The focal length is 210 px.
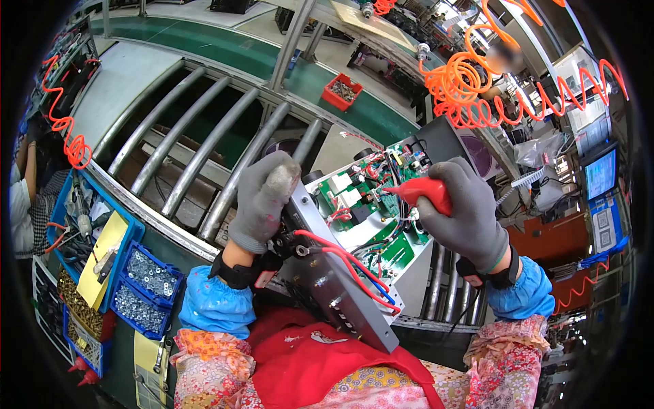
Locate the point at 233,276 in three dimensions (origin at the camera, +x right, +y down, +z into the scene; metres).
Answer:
(-0.122, 0.097, 0.236)

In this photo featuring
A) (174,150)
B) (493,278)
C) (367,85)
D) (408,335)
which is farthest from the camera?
(408,335)

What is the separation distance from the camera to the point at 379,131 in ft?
2.980

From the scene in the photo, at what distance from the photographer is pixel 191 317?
201mm

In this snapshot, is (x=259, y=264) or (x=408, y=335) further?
(x=408, y=335)

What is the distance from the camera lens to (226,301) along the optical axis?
0.734ft

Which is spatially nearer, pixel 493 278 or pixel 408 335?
pixel 493 278

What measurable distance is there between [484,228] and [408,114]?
1103 millimetres

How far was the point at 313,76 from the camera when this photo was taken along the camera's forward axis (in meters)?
0.901

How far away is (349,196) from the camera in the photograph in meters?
0.341

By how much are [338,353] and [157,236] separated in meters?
0.516

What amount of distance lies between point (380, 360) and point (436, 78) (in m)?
0.567

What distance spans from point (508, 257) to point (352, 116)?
2.721 ft

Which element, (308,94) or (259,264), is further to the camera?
(308,94)

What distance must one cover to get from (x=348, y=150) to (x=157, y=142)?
2.869 feet

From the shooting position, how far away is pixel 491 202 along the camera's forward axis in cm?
18.6

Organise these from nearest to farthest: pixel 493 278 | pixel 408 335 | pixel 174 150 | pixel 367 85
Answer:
pixel 493 278, pixel 174 150, pixel 367 85, pixel 408 335

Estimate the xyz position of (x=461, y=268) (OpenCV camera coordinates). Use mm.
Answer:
(194, 101, 251)

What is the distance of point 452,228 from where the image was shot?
19.7cm

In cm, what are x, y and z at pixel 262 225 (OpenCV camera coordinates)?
(-6.9, 2.6, 21.0)

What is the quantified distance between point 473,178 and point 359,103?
878mm

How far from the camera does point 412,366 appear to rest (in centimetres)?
19.9

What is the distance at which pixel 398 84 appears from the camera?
1130 millimetres
